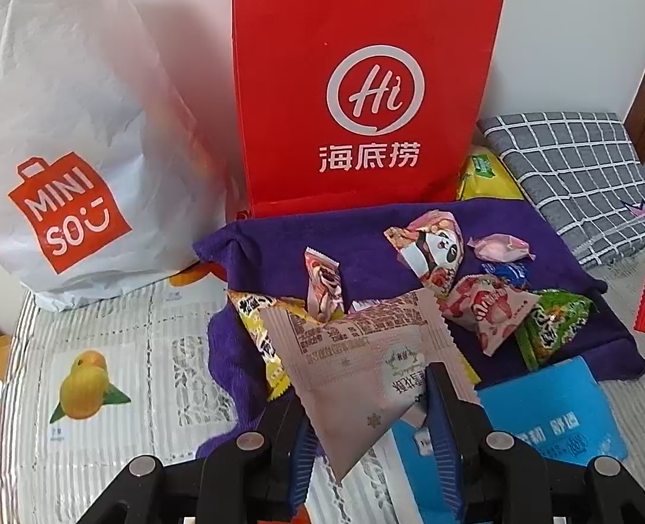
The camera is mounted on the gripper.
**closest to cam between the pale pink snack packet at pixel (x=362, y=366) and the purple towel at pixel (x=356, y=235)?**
pale pink snack packet

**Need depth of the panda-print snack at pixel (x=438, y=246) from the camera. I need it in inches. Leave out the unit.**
11.9

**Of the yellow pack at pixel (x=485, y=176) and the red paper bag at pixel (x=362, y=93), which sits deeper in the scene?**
yellow pack

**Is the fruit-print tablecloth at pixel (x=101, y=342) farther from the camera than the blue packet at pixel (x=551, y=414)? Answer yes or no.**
Yes

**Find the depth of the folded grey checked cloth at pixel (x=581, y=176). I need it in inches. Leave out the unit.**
15.9

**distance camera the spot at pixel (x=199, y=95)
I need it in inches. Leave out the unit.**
13.3

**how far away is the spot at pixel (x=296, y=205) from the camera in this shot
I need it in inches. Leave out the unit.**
13.7

